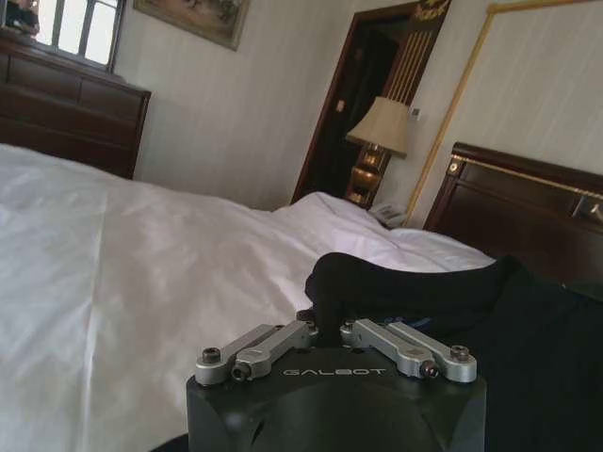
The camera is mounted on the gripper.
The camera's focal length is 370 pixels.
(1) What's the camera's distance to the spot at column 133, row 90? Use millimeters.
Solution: ~2426 millimeters
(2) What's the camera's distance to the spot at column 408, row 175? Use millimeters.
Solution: ~2505 millimeters
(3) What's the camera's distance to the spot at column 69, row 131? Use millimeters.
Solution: ~2340 millimeters
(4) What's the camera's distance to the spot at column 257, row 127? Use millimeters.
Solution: ~3388 millimeters
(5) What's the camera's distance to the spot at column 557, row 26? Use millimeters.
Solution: ~1826 millimeters
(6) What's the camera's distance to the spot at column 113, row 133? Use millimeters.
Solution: ~2460 millimeters
